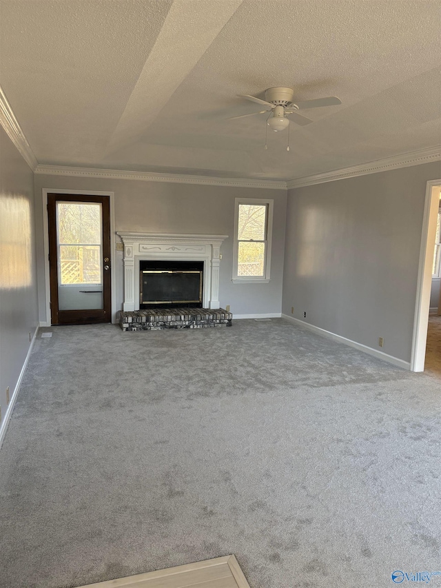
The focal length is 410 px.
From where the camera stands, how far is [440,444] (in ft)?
10.1

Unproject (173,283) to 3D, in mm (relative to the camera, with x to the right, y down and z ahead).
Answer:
(-816, -179, 7141)

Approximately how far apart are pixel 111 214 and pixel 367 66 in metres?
4.80

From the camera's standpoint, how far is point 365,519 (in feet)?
7.36

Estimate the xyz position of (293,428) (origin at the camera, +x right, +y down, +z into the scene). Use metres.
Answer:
(0.58, 1.07, 3.29)

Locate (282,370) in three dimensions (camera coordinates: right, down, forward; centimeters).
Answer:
(70, 87, 470)

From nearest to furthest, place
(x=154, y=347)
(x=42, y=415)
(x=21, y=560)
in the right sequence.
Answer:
1. (x=21, y=560)
2. (x=42, y=415)
3. (x=154, y=347)

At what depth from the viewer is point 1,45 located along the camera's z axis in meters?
2.23

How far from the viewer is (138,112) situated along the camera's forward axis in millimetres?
3607

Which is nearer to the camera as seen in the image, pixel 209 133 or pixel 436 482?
pixel 436 482

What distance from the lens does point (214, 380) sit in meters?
4.32

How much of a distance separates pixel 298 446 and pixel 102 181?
519 cm

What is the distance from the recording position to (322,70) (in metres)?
2.74

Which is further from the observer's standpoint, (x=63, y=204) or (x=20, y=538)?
(x=63, y=204)

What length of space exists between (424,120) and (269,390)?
9.23 ft

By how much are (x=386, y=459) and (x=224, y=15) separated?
113 inches

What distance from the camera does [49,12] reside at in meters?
1.93

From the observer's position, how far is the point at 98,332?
6234 millimetres

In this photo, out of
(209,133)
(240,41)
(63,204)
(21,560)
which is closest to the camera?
(21,560)

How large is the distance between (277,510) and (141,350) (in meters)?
3.37

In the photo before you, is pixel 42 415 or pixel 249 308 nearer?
pixel 42 415

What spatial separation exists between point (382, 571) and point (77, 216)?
241 inches

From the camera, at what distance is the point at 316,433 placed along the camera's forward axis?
3.21 meters
